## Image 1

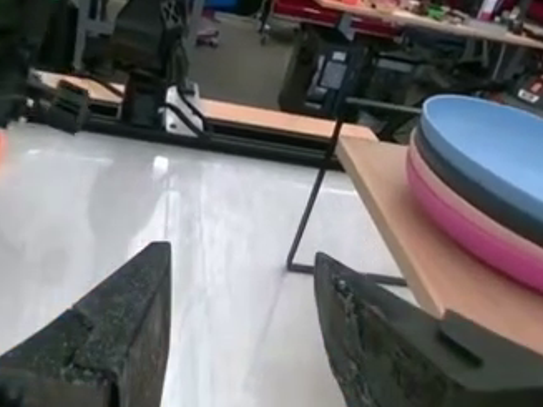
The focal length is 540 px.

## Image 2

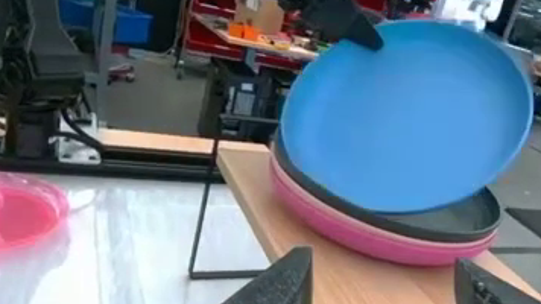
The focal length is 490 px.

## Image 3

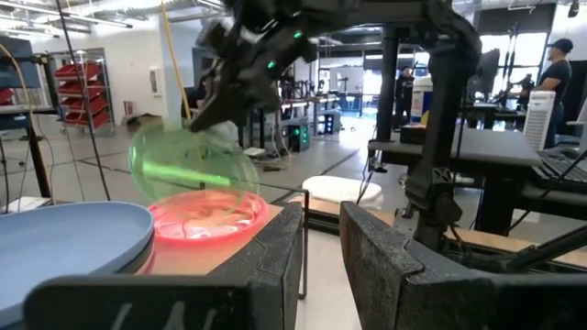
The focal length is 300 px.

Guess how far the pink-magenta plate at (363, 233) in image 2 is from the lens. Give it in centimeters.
It's 31.1 centimetres away.
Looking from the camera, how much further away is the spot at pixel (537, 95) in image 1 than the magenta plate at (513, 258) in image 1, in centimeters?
Estimated 262.0 centimetres.
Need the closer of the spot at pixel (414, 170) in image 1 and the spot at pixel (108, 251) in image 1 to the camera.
Looks like the spot at pixel (414, 170) in image 1.
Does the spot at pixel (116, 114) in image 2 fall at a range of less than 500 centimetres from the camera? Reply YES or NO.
YES.
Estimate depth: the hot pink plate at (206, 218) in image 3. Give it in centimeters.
About 40.4 centimetres from the camera.
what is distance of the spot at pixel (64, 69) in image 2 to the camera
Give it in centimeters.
About 62.4 centimetres.
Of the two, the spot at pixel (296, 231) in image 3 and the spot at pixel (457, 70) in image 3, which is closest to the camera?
The nearer one is the spot at pixel (296, 231) in image 3.
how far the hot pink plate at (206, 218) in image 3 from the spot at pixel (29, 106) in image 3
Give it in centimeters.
Close to 250.3 centimetres.
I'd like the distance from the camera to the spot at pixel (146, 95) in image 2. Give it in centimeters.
Close to 338.4 centimetres.
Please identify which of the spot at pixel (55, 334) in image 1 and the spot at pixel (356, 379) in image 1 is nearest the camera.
Looks like the spot at pixel (55, 334) in image 1.
